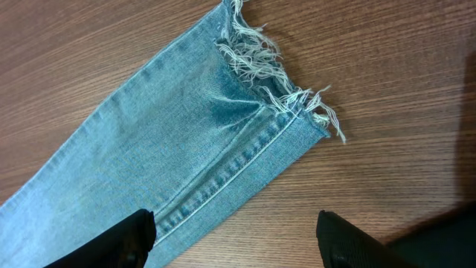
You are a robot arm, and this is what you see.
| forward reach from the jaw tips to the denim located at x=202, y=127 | 10.9 cm |
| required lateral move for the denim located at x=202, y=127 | left |
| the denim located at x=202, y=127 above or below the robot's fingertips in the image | above |
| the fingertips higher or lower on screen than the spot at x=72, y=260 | higher |
